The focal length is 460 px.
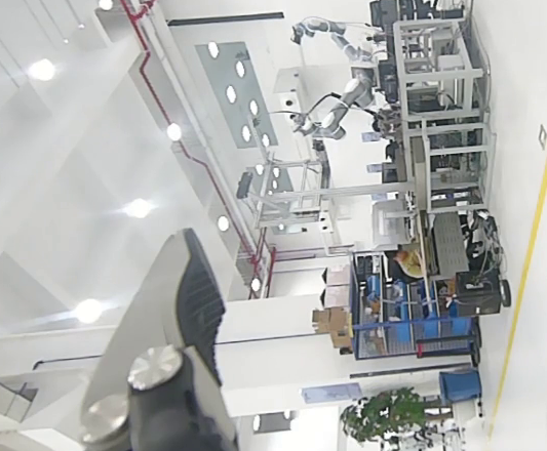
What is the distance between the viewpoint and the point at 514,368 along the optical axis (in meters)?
3.778

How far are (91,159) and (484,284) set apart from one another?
14.189 feet

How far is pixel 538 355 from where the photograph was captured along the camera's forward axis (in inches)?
118.51

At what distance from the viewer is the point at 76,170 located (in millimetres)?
5657

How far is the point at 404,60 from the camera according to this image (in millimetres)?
3707

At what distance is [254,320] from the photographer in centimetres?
681.1

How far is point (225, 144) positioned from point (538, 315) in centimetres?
522.3

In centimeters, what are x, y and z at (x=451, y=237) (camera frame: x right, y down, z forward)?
(167.0, 11.9, 406.3)

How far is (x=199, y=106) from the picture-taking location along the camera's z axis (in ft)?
22.752

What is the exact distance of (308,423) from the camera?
727.7cm

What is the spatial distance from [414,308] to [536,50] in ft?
11.803

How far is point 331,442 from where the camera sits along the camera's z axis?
23.230 feet

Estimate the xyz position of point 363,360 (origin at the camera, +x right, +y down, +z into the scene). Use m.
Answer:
(1.205, 1.747, 5.938)

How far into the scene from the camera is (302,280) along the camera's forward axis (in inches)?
278.09

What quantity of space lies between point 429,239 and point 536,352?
146.7 centimetres

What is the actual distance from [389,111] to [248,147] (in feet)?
11.425

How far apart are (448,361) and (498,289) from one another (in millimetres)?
2091

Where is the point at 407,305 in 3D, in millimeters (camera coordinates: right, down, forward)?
(1639, 981, 5383)
